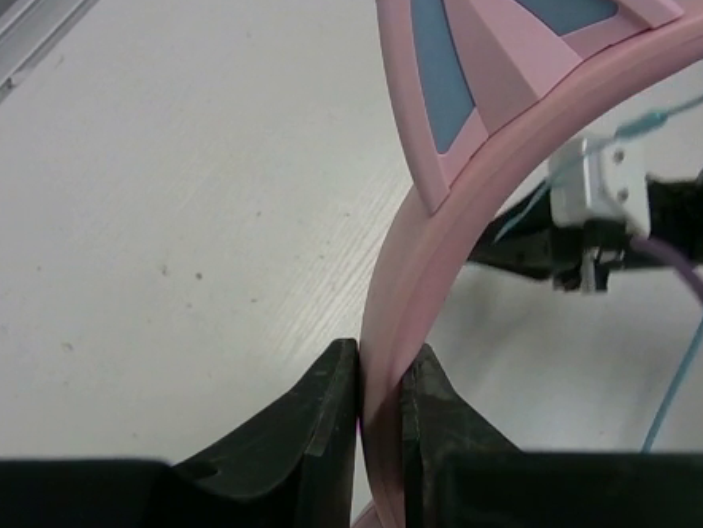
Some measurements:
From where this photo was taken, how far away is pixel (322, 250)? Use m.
0.519 m

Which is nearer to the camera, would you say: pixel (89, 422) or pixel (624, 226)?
pixel (624, 226)

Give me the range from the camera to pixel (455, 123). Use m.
0.107 m

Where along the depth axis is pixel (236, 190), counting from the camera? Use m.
0.522 m

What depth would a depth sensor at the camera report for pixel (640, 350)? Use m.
0.541 m

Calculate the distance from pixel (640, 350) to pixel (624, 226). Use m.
0.253 m

